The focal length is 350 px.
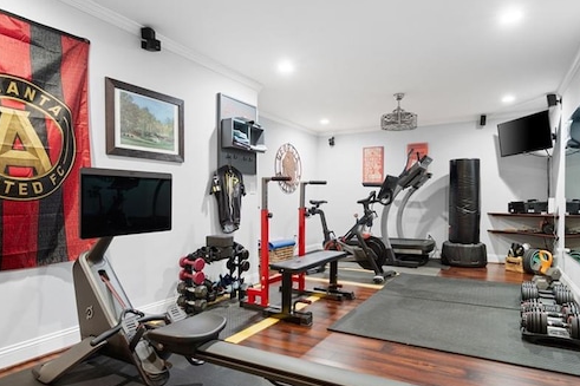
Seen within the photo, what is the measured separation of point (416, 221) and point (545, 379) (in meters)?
5.10

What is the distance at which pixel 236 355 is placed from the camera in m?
1.82

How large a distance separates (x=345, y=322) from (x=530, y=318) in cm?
154

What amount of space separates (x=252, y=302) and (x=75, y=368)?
1.68 metres

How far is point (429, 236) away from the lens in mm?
6814

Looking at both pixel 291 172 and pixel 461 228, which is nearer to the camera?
pixel 461 228

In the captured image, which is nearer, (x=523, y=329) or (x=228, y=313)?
(x=523, y=329)

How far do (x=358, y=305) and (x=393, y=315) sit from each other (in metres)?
0.48

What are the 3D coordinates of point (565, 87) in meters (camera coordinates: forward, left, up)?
(4.61, -3.78, 1.44)

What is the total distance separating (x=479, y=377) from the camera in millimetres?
2206

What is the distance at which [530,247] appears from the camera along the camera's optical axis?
593 cm

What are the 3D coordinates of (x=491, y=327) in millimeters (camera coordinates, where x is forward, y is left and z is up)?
(3032, -1835, -1223)

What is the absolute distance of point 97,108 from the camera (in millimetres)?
3076

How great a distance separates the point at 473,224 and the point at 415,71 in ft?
10.3

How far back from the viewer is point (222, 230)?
4.31 m

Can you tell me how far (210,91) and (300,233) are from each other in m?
2.00

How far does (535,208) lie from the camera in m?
5.57

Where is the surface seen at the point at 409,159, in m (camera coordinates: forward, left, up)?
(7.06, -2.47, 0.68)

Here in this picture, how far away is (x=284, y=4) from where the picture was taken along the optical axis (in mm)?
2961

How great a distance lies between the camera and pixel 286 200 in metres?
6.96

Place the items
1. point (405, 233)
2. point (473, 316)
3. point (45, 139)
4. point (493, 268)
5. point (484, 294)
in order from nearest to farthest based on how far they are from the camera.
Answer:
point (45, 139) → point (473, 316) → point (484, 294) → point (493, 268) → point (405, 233)

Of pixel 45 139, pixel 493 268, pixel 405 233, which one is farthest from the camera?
pixel 405 233

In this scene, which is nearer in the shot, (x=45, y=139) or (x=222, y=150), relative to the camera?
(x=45, y=139)
